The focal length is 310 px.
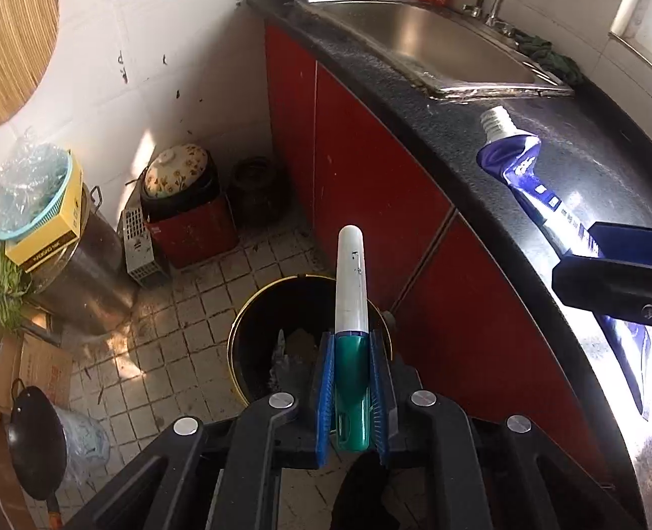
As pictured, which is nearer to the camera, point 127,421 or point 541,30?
point 541,30

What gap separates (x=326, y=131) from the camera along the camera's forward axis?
0.578 m

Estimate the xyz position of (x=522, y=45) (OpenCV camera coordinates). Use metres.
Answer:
(0.398, -0.461, 0.421)

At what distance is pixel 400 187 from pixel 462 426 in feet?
1.260

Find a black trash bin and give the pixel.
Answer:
(256,341)

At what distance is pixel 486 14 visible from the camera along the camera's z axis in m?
0.451

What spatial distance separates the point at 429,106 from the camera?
0.973 ft

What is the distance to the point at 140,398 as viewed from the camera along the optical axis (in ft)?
2.695

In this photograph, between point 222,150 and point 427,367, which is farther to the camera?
point 222,150

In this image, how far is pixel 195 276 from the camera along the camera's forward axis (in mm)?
1042

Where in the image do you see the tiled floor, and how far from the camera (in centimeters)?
(196, 300), 99.9 centimeters

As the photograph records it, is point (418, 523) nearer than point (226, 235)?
Yes

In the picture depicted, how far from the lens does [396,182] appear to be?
1.373 feet

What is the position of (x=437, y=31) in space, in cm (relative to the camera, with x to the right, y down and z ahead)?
(26.2, -57.7, 56.4)

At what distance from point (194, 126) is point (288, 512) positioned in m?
1.236

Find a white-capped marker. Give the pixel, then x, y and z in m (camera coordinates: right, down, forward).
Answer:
(350,290), at (0.011, 0.011, 0.130)

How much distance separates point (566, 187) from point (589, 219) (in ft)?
0.142

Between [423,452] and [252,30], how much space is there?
38.87 inches

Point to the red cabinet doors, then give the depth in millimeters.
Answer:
(372, 179), 485 millimeters

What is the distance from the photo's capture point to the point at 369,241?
1.977 feet

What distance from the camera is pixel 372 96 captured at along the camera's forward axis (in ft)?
1.026
